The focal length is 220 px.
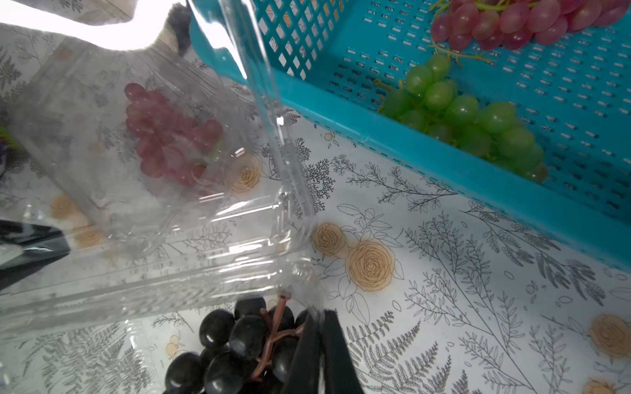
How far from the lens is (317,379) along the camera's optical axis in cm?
6.6

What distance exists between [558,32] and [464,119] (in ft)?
0.382

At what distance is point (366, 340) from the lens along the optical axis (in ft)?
0.599

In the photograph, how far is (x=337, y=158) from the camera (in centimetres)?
21.1

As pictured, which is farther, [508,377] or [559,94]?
[559,94]

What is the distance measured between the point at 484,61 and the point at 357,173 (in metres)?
0.150

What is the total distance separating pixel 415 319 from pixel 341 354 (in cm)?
13.8

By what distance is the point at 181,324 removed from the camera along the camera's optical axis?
20.5 centimetres

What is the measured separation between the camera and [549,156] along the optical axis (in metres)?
0.182

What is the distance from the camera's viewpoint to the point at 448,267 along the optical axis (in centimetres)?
18.3

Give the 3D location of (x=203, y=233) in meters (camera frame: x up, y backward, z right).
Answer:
(-0.032, -0.216, -0.112)

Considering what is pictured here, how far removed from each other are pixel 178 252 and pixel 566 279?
13.09 inches

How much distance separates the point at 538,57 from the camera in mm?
196

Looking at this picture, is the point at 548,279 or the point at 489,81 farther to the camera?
the point at 489,81

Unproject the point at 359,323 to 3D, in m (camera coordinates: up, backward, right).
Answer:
(-0.098, -0.185, 0.035)

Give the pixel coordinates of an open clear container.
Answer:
[163, 290]

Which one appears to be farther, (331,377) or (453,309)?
(453,309)

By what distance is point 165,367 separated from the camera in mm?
201
